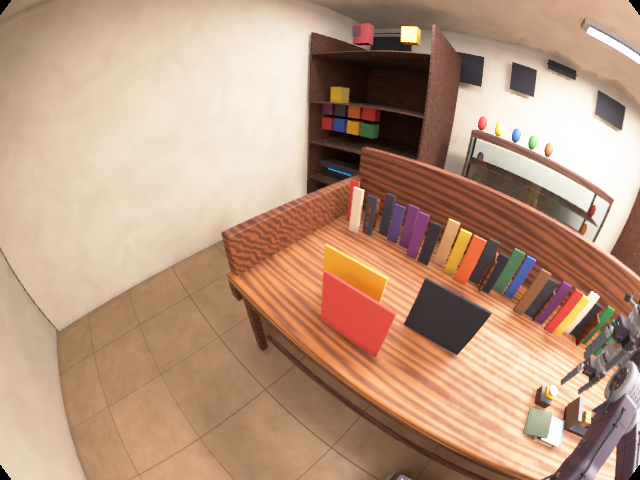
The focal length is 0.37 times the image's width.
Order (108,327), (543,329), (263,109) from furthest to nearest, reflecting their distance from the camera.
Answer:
(263,109), (108,327), (543,329)

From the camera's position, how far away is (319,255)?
134.6 cm

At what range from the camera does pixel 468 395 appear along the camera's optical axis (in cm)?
65.0

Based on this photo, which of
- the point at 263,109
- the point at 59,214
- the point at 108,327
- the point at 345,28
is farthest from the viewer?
the point at 345,28

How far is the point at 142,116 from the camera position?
146.1cm

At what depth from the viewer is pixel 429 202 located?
143.4 centimetres

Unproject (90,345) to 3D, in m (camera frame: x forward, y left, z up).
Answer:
(1.305, 2.177, -1.001)

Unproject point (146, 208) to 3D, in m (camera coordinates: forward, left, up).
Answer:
(1.868, 1.706, 0.310)

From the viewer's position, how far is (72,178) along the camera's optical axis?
1.150 meters

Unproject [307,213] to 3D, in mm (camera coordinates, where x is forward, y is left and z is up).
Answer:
(1404, 75, 159)

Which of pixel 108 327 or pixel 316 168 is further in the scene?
pixel 316 168

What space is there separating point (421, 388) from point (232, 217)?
266.4cm

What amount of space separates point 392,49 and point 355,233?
3.459 meters

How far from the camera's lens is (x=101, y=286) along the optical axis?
1.674 m

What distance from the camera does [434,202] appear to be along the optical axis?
140.8 centimetres

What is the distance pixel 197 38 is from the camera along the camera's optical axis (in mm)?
1422

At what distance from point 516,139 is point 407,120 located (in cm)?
186.1

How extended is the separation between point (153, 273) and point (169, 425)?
168.5 centimetres

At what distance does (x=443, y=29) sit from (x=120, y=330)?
5540 mm

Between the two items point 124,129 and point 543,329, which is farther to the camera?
point 124,129

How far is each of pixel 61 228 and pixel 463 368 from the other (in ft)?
9.864

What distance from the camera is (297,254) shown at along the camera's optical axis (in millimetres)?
1345

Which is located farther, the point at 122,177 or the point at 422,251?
the point at 122,177
